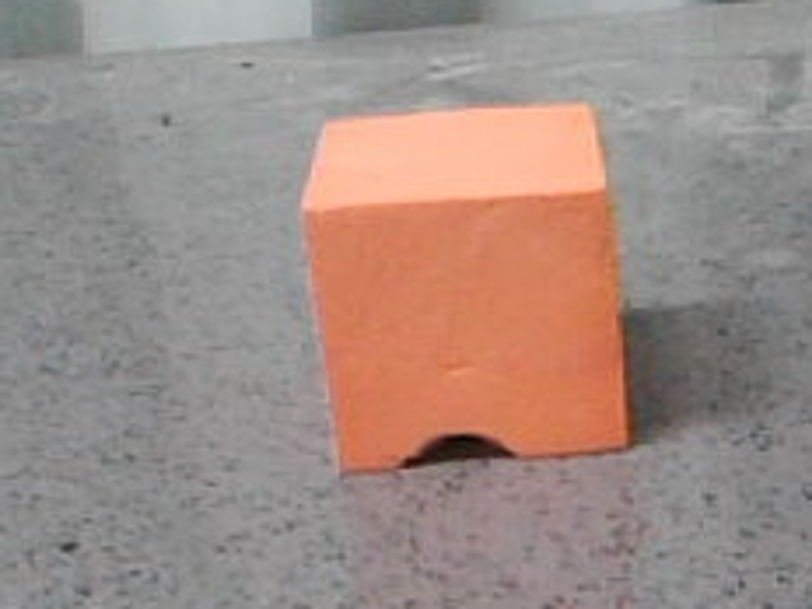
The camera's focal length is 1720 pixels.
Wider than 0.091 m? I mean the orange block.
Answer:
nope
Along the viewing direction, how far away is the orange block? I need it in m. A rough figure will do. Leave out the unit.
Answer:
0.35
